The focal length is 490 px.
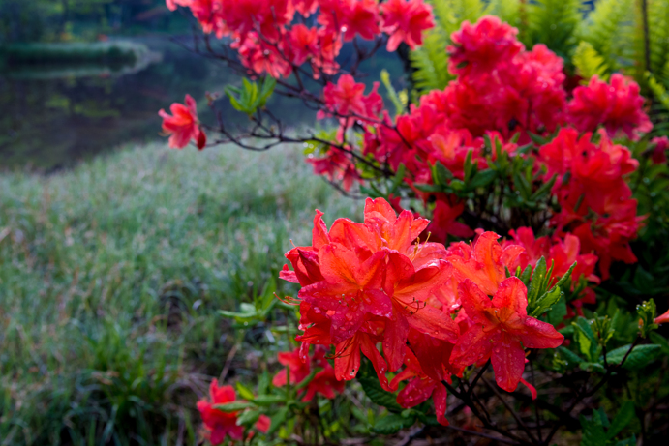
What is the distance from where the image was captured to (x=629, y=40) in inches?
72.4

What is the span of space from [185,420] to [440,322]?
1.43 m

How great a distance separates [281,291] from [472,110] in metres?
0.74

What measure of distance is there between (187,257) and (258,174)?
6.06 ft

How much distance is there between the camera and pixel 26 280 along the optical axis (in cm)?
242

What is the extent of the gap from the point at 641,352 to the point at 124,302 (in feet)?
6.50

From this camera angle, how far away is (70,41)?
20.7m

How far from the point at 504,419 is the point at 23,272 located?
7.80 ft

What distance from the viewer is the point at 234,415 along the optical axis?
104 centimetres

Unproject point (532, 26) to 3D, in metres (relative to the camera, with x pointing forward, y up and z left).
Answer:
(1.85, 0.73, -0.73)

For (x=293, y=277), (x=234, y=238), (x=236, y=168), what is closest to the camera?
(x=293, y=277)

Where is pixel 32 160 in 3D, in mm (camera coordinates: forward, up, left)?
(6970, 938, 4521)

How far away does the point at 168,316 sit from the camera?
2.24 m

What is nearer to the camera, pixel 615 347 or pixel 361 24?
pixel 615 347

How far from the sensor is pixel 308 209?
10.3 feet

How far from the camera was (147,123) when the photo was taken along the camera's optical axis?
9.51 metres

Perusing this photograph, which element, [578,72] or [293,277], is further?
[578,72]

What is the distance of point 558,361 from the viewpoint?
1.99 ft

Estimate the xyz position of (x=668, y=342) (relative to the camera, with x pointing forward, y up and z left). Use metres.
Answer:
(0.90, -0.20, -0.56)

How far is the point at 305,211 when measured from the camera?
10.2 feet

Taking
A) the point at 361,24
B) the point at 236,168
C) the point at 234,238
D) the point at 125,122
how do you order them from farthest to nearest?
the point at 125,122 → the point at 236,168 → the point at 234,238 → the point at 361,24

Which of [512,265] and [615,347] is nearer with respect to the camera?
[512,265]

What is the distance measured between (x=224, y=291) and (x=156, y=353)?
42 centimetres
